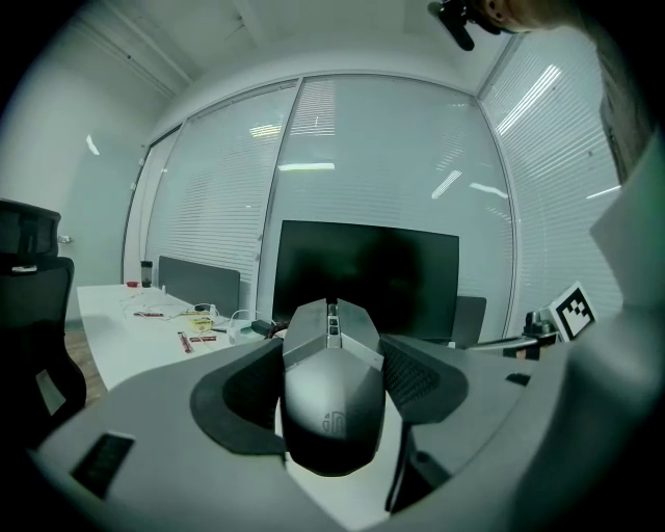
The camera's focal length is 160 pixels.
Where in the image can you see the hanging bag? There isn't a hanging bag in this view.
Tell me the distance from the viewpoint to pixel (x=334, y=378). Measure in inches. 3 inches.
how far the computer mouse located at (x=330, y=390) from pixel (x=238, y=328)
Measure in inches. 20 inches.
